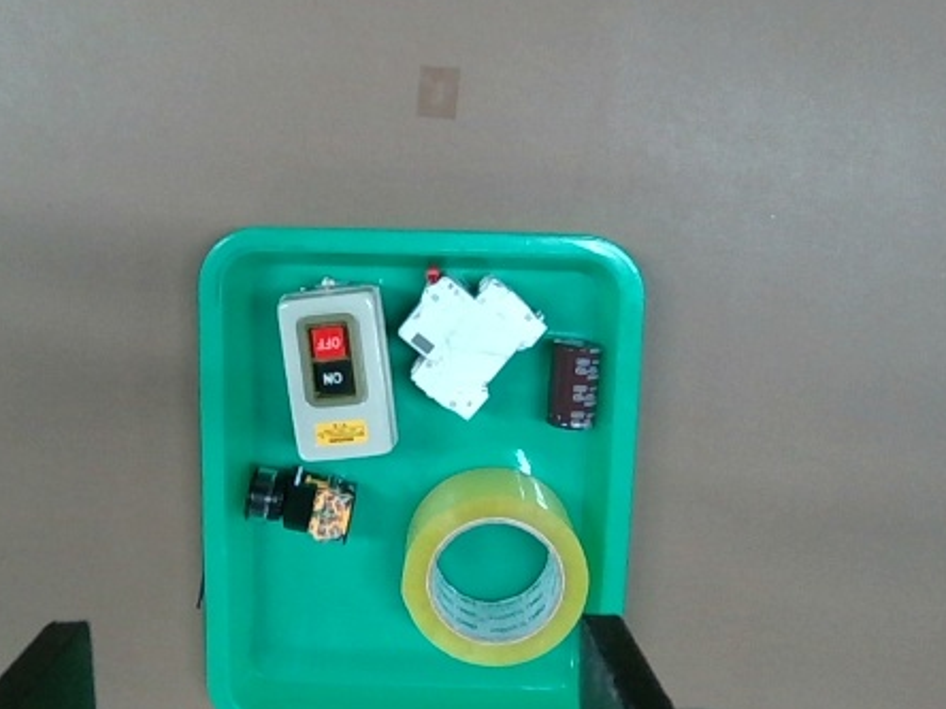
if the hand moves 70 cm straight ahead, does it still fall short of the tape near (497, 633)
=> no
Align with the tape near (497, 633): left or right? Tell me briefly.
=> Right, judging by the image.
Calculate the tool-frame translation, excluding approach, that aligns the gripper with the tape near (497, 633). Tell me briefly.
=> Move the gripper 7.4 cm right and 15.9 cm down.
